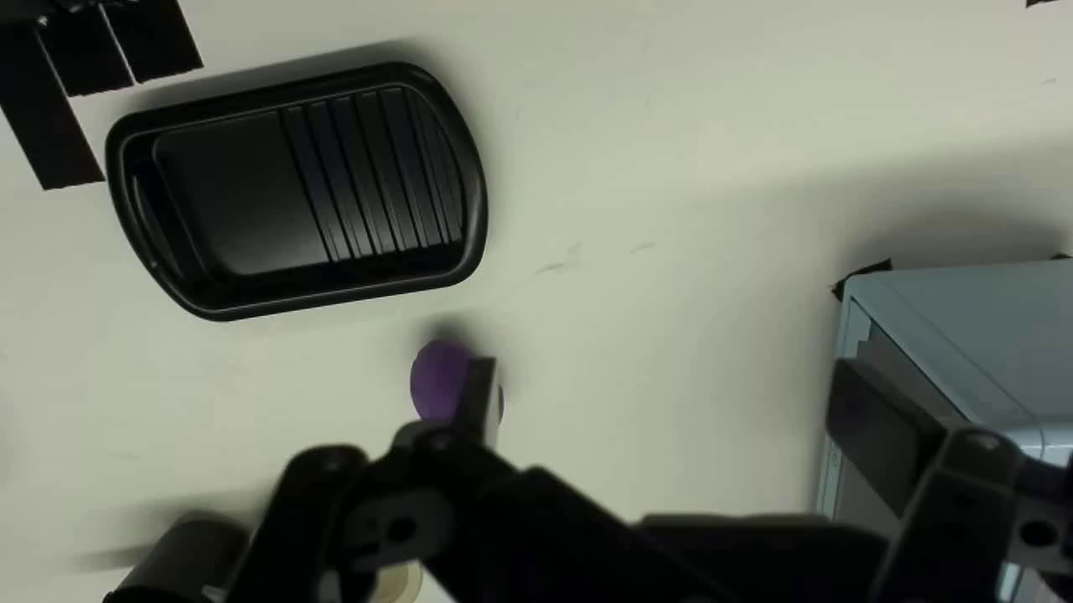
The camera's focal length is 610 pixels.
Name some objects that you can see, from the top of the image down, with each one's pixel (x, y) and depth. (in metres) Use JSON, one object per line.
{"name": "black tape strip", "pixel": [156, 40], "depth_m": 0.400}
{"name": "black tape strip", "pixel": [81, 47], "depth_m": 0.403}
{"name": "black tape strip", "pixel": [35, 105], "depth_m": 0.421}
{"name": "black rectangular tray", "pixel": [366, 182], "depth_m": 0.434}
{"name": "purple object", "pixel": [438, 370], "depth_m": 0.449}

